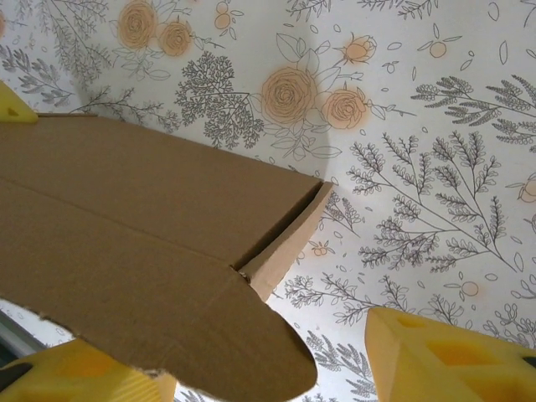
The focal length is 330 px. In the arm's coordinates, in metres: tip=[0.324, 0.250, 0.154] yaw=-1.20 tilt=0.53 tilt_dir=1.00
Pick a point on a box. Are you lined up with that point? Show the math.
Box: pixel (105, 242)
Spot straight below the gripper: (274, 325)
Gap right in the image ≈ -0.051 m
Gap up in the image ≈ 0.023 m
Image right, in the arm's axes = (cos(yaw), sin(yaw)) = (cos(-1.20), sin(-1.20)) = (0.362, -0.932)
Image up, in the arm's axes = (-sin(yaw), cos(yaw)) = (0.932, 0.362)
Move = gap right * image right + gap up * image up = -0.051 * (0.362, -0.932) + 0.023 * (0.932, 0.362) = (0.003, 0.056) m
Target = tip + move = (0.324, 0.250) + (0.003, 0.056) = (0.327, 0.306) m
Distance to move = sqrt(0.003^2 + 0.056^2) = 0.056 m
Lined up (within 0.02 m)? 0.056 >= 0.02, so no
